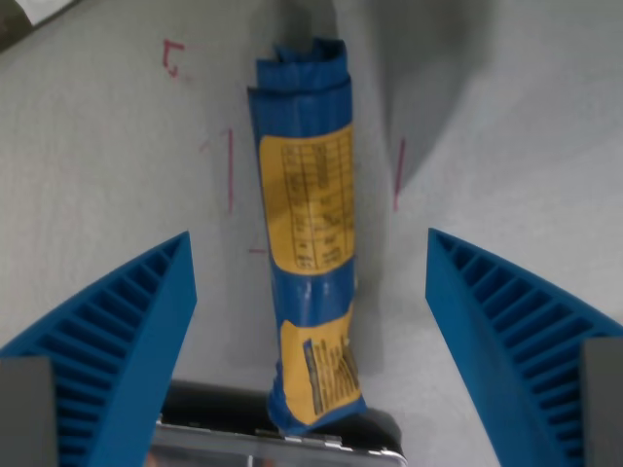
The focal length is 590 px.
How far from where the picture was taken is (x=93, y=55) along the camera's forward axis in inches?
8.14

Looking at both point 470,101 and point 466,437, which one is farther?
point 466,437

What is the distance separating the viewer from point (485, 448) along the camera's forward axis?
0.28 meters

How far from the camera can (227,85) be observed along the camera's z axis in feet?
0.69

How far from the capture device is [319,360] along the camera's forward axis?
22.3 centimetres

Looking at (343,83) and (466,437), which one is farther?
(466,437)

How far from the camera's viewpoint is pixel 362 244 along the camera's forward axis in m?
0.24

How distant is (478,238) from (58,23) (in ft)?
0.57

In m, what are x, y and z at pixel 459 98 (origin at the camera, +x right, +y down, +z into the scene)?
(0.053, -0.051, 0.214)

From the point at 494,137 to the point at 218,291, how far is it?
12.6 cm

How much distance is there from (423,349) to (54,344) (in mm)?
183

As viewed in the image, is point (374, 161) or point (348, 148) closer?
point (348, 148)

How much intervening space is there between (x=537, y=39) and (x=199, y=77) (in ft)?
0.39

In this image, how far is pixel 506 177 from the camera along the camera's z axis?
227 mm

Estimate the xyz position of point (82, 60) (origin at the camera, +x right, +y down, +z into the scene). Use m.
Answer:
(-0.081, -0.063, 0.207)

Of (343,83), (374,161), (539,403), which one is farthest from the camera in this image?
(374,161)

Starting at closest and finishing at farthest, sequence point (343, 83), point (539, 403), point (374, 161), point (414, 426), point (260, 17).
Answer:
point (539, 403)
point (343, 83)
point (260, 17)
point (374, 161)
point (414, 426)

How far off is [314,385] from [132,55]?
0.14 metres

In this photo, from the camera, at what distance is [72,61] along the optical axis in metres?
0.21

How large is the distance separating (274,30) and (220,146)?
46mm

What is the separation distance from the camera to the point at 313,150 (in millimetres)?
184

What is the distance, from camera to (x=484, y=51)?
20.7cm

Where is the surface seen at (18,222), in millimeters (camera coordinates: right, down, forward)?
(-116, -7, 233)
